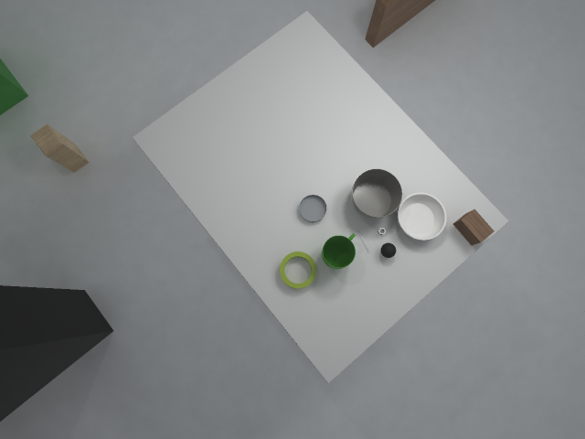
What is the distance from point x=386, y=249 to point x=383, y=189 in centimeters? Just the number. 18.7
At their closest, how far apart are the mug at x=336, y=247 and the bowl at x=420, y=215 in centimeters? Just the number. 13.2
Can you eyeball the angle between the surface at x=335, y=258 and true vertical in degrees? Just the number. 90
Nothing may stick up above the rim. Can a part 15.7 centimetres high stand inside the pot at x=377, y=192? No.
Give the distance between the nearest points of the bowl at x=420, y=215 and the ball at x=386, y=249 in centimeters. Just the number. 4.6
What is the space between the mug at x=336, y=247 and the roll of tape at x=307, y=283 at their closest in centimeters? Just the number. 2.4
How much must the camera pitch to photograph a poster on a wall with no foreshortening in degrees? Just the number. 78
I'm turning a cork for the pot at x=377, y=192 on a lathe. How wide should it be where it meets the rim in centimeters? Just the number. 13.7
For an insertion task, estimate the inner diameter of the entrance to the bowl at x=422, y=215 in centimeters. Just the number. 12.8
